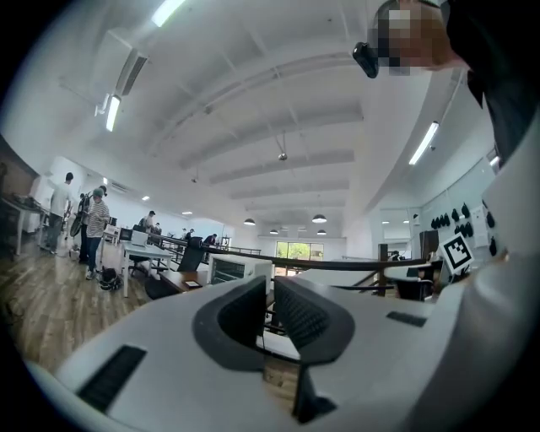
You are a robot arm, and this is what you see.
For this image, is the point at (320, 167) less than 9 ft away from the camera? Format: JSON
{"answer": false}

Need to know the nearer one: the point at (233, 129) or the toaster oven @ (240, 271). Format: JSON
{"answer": "toaster oven @ (240, 271)"}

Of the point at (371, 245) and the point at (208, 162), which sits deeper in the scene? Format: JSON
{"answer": "point at (208, 162)"}

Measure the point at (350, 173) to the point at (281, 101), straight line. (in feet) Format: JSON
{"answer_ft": 10.5}

